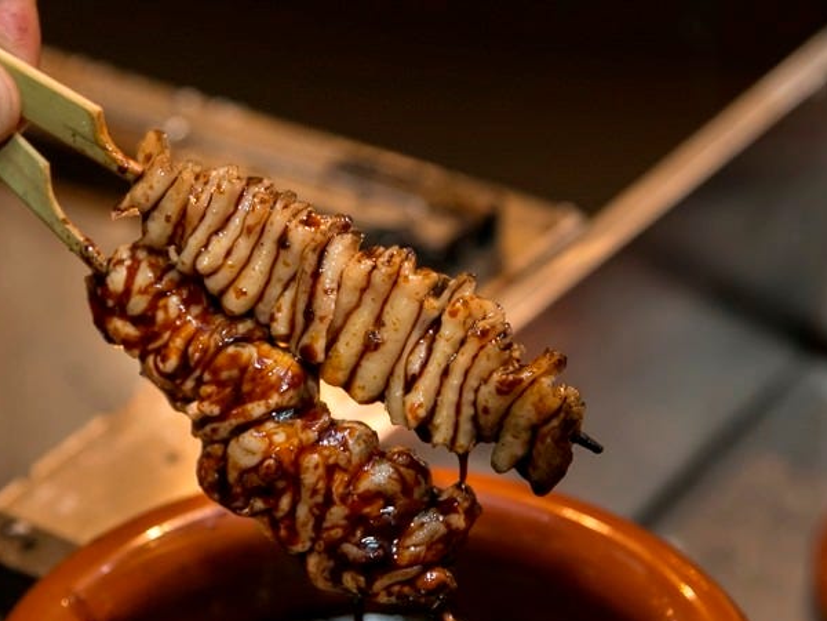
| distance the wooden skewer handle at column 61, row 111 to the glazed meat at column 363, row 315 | 74 mm |
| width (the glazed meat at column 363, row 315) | 28 mm |
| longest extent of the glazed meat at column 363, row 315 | 97 mm |
